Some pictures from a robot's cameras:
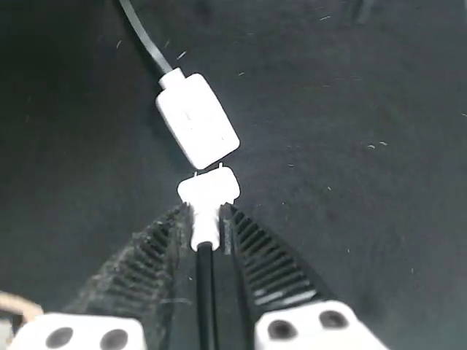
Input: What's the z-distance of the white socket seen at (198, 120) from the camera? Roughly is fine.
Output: 7 inches
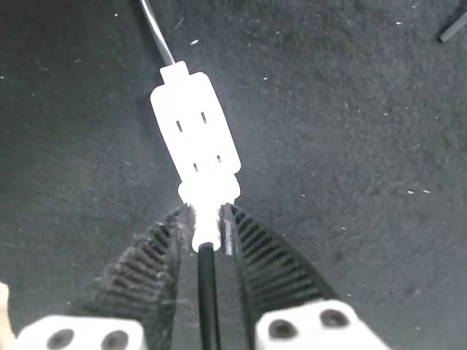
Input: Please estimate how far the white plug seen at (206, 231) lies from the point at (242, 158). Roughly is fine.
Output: 3 inches
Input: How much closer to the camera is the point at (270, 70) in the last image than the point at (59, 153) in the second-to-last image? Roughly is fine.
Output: 1 inch
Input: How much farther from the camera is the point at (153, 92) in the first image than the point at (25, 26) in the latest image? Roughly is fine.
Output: 2 inches
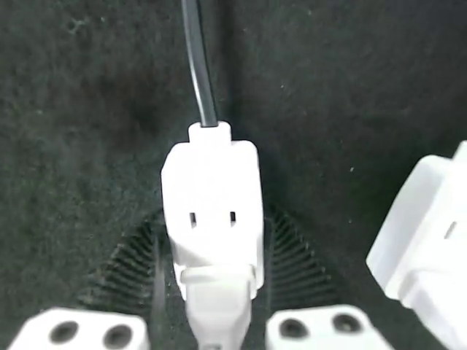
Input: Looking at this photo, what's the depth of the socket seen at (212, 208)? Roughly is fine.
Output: 4 inches
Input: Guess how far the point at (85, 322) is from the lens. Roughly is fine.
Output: 3 inches
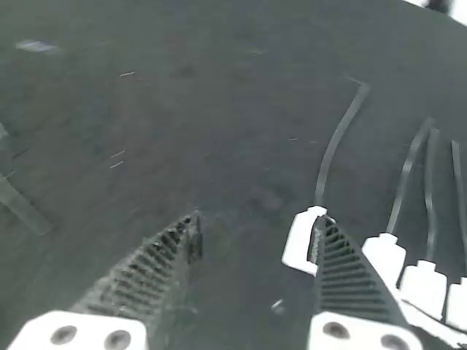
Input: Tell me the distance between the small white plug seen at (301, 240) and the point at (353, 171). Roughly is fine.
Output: 3 inches
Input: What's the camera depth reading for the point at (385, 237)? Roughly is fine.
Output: 12 inches
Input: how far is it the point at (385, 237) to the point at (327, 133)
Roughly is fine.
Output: 4 inches
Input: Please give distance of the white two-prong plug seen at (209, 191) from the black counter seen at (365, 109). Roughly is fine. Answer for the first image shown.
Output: 6 inches
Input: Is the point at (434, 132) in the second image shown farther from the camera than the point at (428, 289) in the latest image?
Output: no
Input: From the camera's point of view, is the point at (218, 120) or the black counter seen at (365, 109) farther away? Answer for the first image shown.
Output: the black counter seen at (365, 109)
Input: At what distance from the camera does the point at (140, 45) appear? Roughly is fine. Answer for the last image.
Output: 12 inches
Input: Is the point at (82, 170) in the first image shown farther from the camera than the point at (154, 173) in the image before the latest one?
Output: yes
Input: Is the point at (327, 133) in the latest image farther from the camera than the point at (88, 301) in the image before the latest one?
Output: yes
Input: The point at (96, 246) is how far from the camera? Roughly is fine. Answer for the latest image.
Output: 11 inches
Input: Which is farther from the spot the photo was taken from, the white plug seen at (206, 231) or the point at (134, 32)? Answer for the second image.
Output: the point at (134, 32)
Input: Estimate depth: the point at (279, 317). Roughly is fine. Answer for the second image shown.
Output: 3 inches
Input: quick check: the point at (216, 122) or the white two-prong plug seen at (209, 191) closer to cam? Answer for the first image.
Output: the white two-prong plug seen at (209, 191)
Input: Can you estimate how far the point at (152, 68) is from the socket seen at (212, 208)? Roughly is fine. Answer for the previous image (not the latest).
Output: 2 inches
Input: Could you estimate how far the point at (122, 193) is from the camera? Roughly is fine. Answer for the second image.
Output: 7 inches
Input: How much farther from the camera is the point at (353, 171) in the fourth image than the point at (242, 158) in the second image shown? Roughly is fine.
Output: 5 inches
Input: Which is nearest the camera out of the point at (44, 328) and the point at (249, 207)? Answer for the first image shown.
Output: the point at (44, 328)
